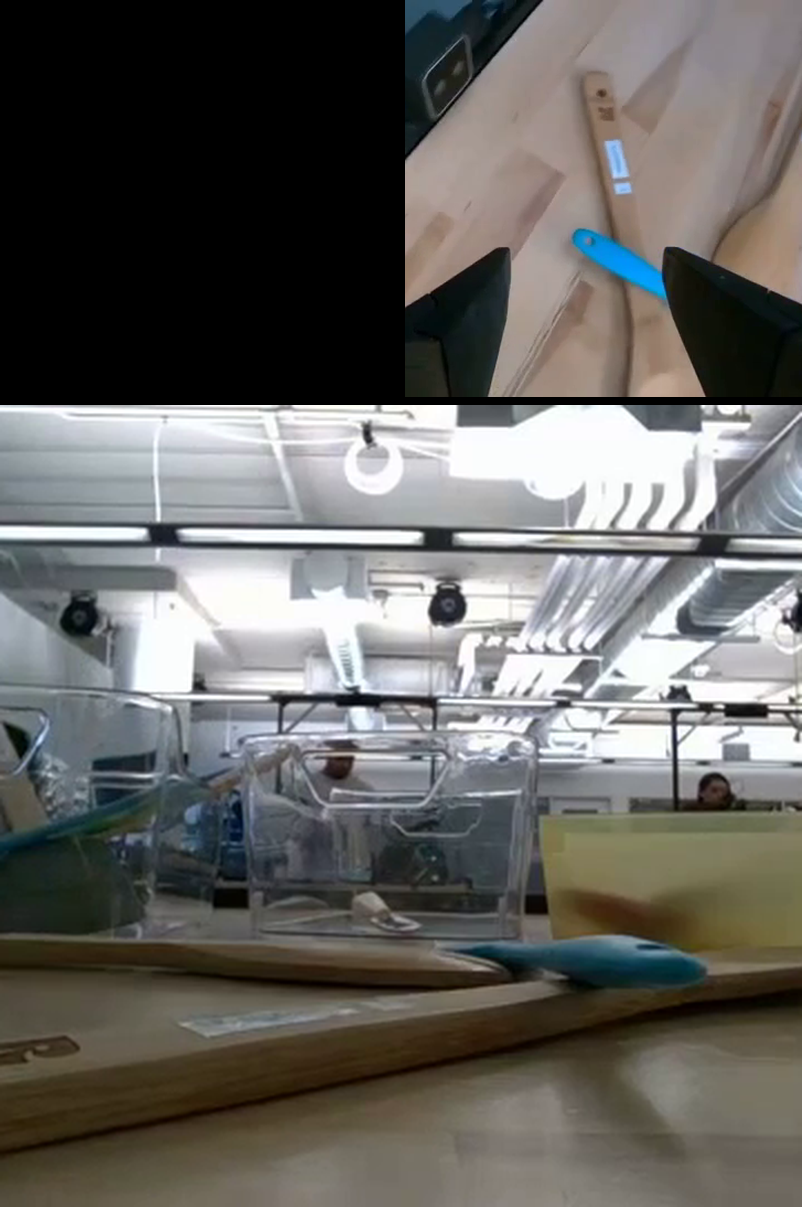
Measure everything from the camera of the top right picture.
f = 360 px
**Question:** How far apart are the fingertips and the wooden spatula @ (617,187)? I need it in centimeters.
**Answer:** The gap is 14.7 cm.

